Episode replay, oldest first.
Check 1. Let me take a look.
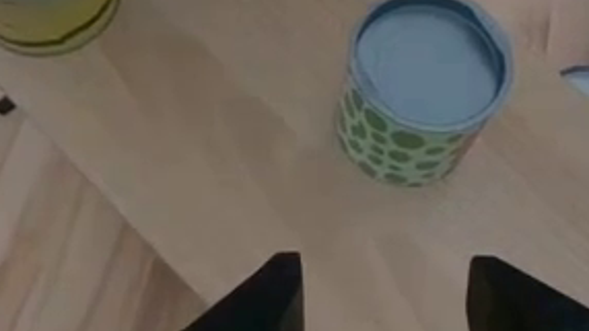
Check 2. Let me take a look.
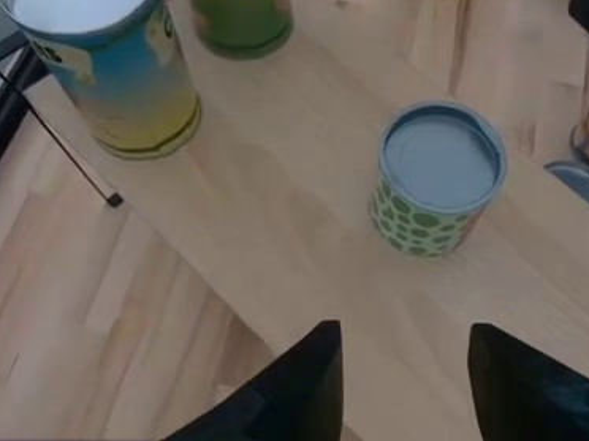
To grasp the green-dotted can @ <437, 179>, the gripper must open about 59 millimeters.
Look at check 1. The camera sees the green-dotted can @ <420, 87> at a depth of 255 millimeters.
